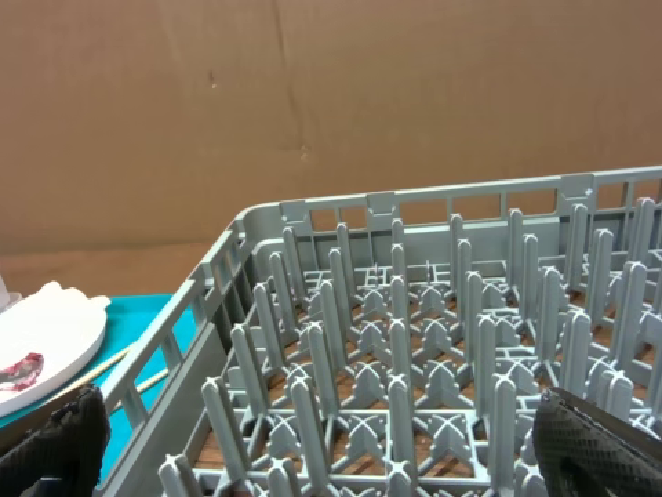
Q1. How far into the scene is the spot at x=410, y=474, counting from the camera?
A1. It's about 10.5 in away.

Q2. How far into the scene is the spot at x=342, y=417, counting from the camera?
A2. It's about 12.4 in away.

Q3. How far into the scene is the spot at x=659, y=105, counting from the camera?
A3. It's about 20.0 in away.

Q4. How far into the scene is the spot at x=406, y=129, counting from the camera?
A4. It's about 22.1 in away.

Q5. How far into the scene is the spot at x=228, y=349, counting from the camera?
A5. It's about 15.8 in away.

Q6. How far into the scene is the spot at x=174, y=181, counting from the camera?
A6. It's about 25.8 in away.

